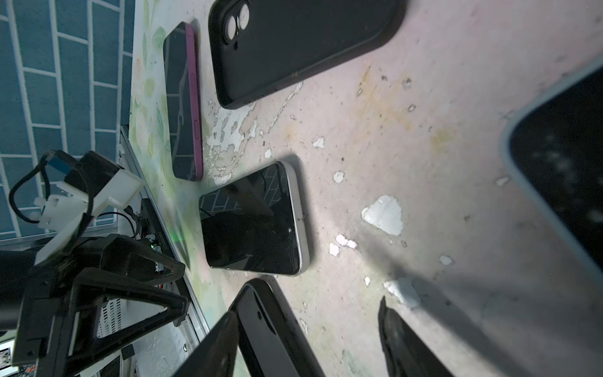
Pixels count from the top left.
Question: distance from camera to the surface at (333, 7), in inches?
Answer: 4.6

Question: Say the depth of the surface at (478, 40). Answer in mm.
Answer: 82

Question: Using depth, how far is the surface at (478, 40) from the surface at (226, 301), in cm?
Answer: 26.0

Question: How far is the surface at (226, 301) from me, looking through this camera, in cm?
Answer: 22.8

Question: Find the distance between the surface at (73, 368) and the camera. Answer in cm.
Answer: 14.2

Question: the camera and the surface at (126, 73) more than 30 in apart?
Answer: No

